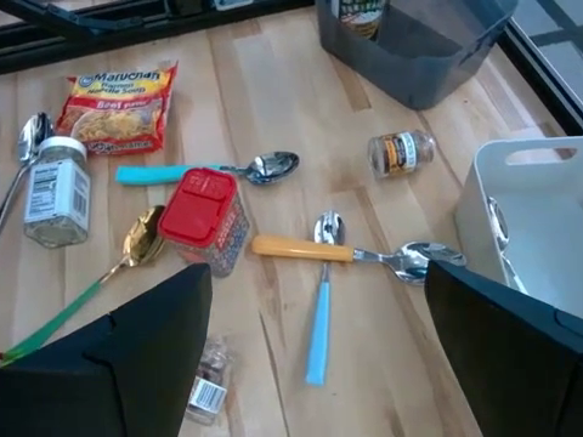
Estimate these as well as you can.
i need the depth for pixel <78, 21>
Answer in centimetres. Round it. ~49 centimetres
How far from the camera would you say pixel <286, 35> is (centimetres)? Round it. ~52 centimetres
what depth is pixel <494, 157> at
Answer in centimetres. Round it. ~34 centimetres
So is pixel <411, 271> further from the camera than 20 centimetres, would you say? yes
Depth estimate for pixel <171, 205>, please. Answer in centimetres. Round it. ~31 centimetres
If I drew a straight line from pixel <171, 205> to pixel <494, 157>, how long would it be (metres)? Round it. ~0.27 metres
